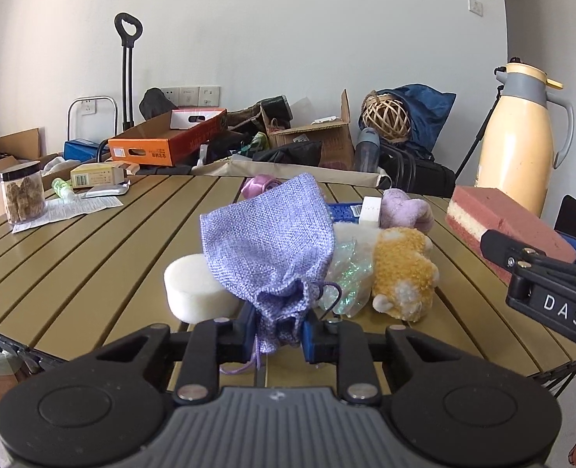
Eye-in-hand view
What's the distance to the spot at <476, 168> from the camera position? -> The spot at <476, 168> sits about 1136 mm away.
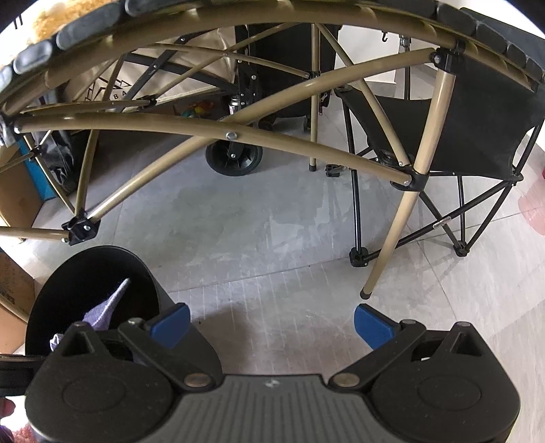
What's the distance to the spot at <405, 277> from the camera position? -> The spot at <405, 277> sits about 521 mm away.
